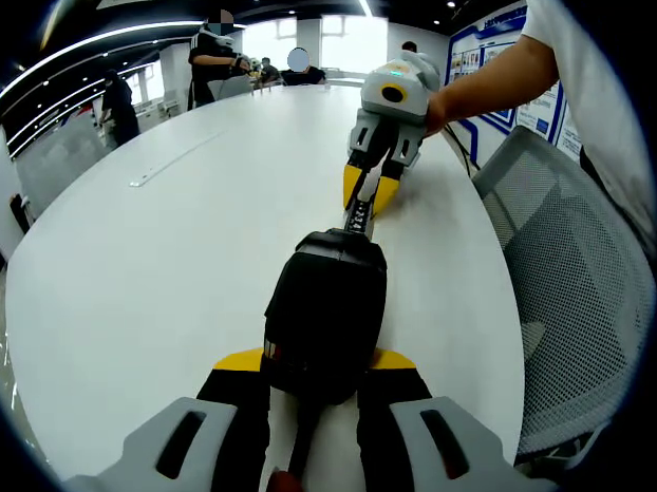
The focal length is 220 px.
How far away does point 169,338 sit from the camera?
0.418 ft

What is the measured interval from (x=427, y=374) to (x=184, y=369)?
16.9 centimetres

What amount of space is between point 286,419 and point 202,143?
541mm

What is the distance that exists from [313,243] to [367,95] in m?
0.201

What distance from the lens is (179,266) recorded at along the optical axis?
6.95 inches

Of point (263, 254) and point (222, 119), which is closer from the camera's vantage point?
point (263, 254)

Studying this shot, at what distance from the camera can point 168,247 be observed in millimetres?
192

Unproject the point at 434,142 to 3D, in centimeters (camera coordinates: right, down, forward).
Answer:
(27.7, -27.0, 48.9)

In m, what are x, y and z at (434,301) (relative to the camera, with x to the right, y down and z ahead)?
(0.088, 0.046, 0.167)

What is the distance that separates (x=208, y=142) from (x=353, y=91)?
120.4 centimetres

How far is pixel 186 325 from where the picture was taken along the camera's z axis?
13.8cm

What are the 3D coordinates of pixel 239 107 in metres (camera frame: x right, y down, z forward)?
(-0.371, -0.585, 0.750)

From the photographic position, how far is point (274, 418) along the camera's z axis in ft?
0.333

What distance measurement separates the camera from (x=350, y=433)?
9.7cm

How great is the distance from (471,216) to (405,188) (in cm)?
10.3

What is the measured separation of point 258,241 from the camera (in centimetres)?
20.4

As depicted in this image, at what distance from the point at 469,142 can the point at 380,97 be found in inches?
116.36

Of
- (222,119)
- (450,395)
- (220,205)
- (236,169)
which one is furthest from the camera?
(222,119)

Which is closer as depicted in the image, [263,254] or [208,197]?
[263,254]

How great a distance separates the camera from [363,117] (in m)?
0.228

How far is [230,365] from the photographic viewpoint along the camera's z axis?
82 mm

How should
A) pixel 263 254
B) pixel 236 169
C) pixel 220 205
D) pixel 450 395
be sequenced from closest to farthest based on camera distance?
pixel 450 395, pixel 263 254, pixel 220 205, pixel 236 169

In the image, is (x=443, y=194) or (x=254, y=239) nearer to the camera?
(x=254, y=239)
